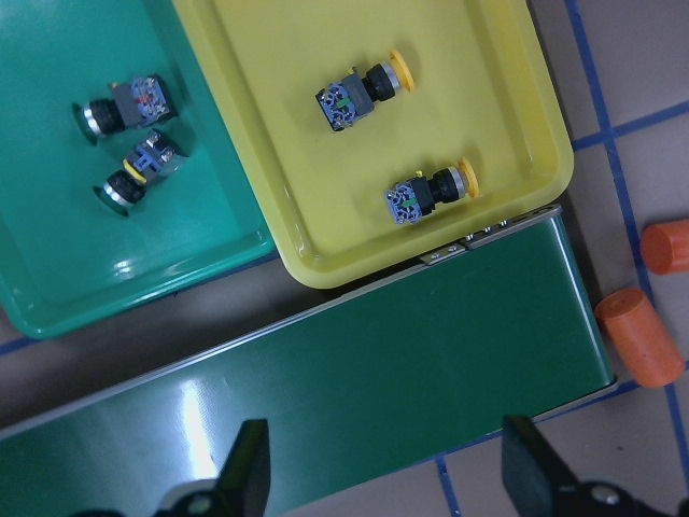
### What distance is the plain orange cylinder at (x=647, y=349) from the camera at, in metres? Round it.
0.44 metres

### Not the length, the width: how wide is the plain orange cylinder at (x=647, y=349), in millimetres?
46 millimetres

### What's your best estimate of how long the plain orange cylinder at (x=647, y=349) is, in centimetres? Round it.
9 centimetres

